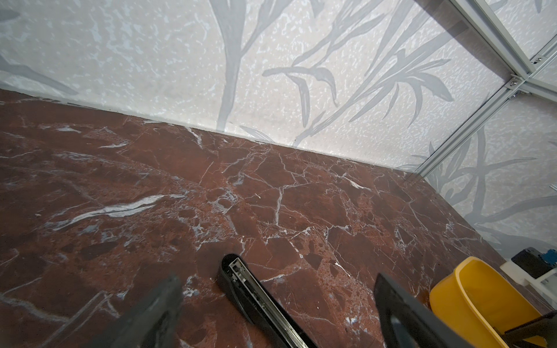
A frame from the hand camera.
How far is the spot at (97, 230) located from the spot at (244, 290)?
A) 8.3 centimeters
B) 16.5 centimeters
B
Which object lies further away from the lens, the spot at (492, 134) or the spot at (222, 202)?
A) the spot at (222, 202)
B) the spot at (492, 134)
B
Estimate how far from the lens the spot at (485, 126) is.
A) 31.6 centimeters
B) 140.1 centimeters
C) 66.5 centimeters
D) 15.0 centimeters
C
